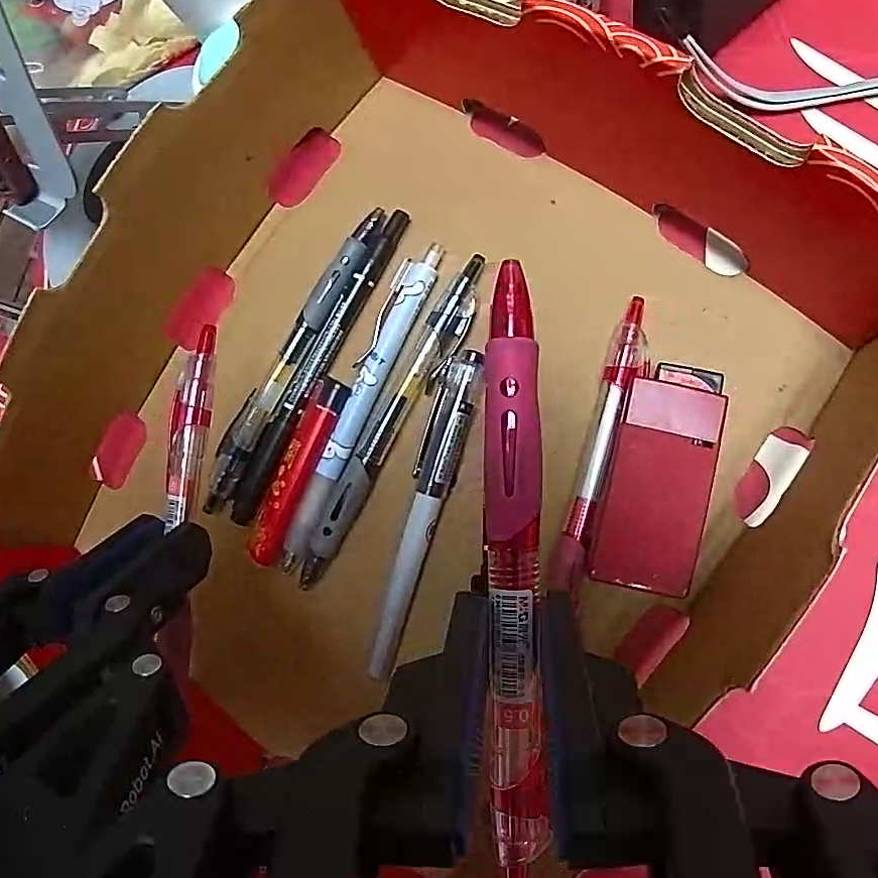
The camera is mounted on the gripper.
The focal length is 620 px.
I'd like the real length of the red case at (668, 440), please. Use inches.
2.6
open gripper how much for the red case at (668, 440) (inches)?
1.3
